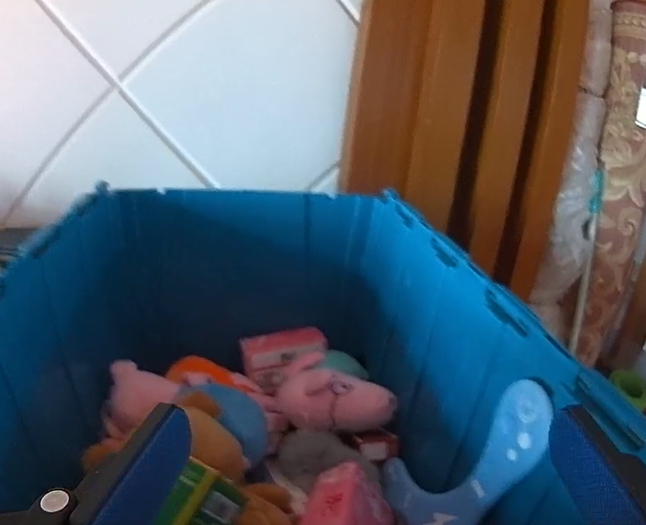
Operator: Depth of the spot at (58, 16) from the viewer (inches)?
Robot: 22.6 in
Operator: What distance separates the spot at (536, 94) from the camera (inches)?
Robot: 29.1 in
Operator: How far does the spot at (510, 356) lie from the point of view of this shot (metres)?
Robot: 0.272 m
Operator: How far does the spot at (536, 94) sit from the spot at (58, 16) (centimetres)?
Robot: 91.4 cm
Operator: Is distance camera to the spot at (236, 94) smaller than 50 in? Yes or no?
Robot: Yes
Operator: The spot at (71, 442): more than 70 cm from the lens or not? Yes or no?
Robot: No
